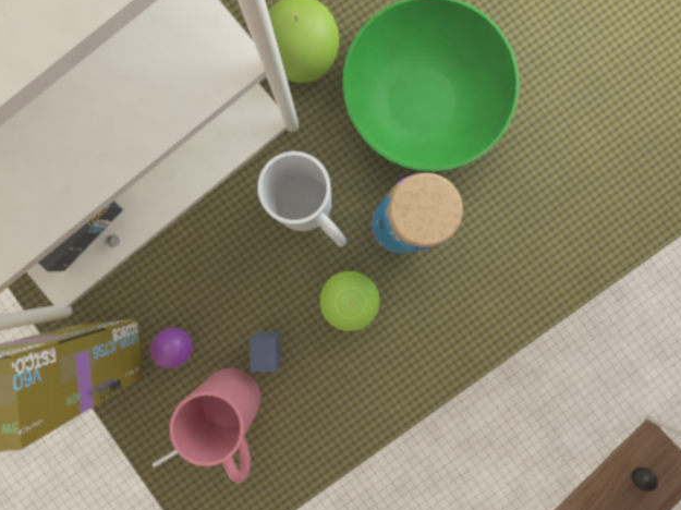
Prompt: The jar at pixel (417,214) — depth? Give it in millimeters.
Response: 346 mm

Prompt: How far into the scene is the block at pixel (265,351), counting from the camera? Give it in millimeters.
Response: 450 mm

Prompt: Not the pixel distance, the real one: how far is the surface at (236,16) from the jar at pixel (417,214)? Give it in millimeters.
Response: 340 mm

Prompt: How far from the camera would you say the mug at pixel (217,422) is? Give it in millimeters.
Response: 487 mm

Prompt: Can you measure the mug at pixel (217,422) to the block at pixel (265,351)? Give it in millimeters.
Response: 114 mm

